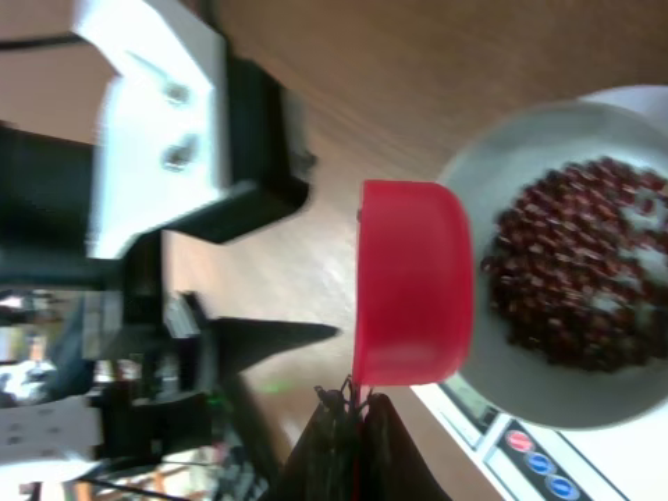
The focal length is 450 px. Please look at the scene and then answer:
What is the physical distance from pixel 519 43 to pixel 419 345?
23.9 cm

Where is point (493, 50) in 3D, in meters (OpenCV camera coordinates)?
(0.102, -0.127, 0.280)

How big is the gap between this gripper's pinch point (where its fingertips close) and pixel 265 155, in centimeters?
6.8

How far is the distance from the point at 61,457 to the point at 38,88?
0.626 meters

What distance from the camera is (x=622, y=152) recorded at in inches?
6.87

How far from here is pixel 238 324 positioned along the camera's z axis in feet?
0.554

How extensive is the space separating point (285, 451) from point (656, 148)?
42.4 cm

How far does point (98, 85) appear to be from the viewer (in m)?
0.760

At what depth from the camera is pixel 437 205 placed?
0.357ft

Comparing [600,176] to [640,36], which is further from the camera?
[640,36]

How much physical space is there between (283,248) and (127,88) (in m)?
0.339

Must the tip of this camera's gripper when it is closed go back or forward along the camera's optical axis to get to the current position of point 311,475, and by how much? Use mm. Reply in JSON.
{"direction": "back", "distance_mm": 34}

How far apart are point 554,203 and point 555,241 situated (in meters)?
0.017

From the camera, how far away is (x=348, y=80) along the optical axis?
1.308 feet

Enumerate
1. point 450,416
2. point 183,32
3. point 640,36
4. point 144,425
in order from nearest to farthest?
point 183,32 → point 640,36 → point 450,416 → point 144,425

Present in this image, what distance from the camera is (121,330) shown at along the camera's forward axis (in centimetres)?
15.4

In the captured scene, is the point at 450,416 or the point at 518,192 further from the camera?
the point at 450,416

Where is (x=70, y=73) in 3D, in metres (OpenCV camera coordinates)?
(-0.425, -0.288, 0.755)

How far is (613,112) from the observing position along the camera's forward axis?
0.145 meters

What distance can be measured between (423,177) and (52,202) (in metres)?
0.235

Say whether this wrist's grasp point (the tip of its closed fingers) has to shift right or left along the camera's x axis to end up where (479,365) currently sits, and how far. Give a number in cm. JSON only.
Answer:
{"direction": "right", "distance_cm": 5.8}

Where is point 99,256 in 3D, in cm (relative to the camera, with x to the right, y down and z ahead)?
(-7.9, 0.2, 15.8)

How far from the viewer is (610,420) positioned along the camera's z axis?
0.146 meters

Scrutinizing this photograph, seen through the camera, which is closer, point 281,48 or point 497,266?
point 497,266

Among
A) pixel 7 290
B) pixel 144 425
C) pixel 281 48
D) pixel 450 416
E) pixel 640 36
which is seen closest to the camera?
pixel 7 290

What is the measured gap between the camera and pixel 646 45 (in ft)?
0.688

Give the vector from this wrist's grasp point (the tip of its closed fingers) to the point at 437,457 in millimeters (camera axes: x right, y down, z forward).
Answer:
(66, 108, 212)
